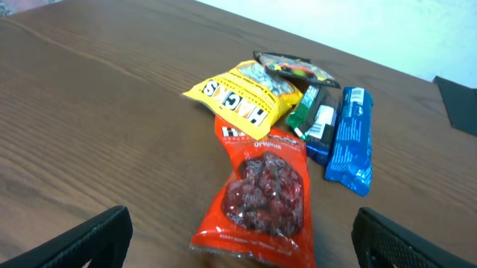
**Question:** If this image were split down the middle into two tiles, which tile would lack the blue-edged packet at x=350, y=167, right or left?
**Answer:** left

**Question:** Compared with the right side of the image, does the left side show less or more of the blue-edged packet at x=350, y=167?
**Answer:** less

